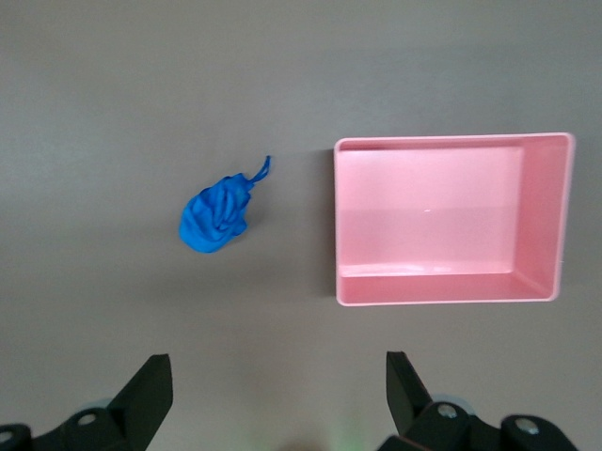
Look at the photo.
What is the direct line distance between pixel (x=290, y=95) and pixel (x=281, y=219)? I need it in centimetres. Estimated: 20 centimetres.
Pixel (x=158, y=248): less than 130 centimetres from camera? Yes
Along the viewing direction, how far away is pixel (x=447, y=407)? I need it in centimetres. Looks like 10 centimetres.
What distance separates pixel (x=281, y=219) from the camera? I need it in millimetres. I'd estimate 610 millimetres.
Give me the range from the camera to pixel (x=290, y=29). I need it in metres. I'd say 0.55 metres.
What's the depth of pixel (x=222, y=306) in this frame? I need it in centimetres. It's roughly 64 centimetres from the lens.
